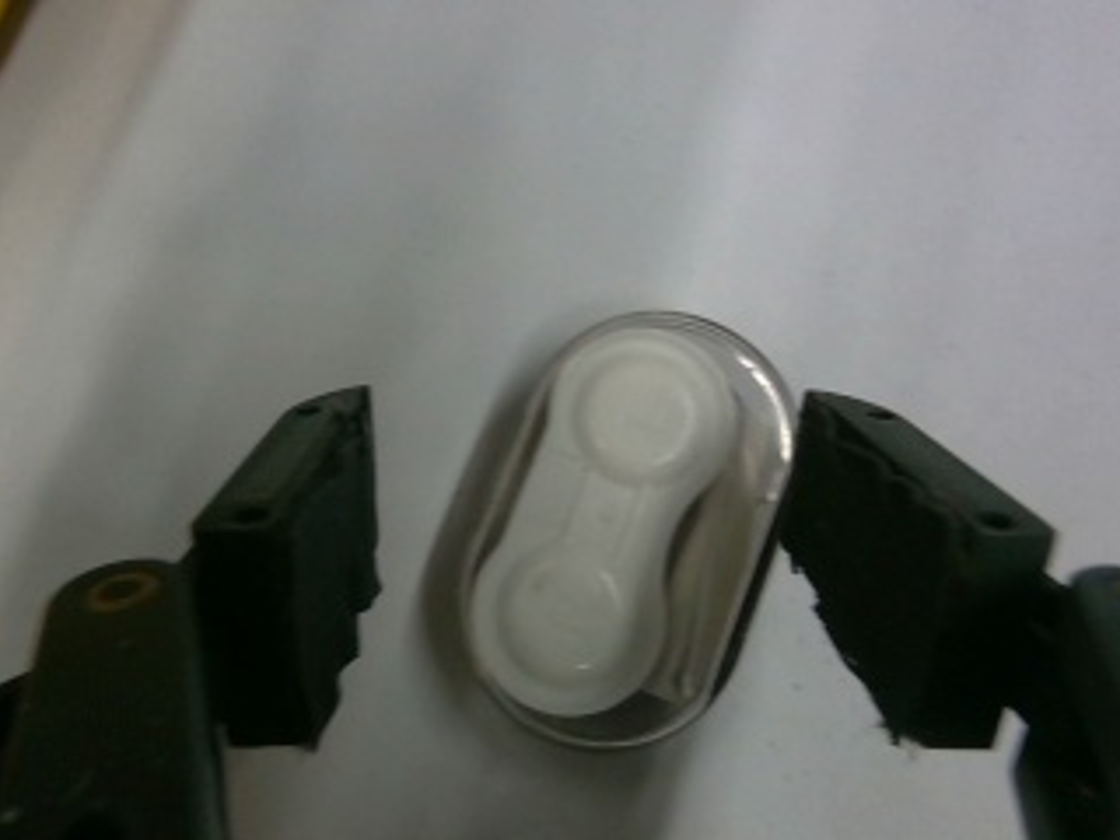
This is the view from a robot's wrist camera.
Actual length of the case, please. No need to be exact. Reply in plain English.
close to 64mm
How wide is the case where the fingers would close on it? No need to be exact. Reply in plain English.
40mm wide.
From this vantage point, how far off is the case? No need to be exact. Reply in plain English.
106mm.
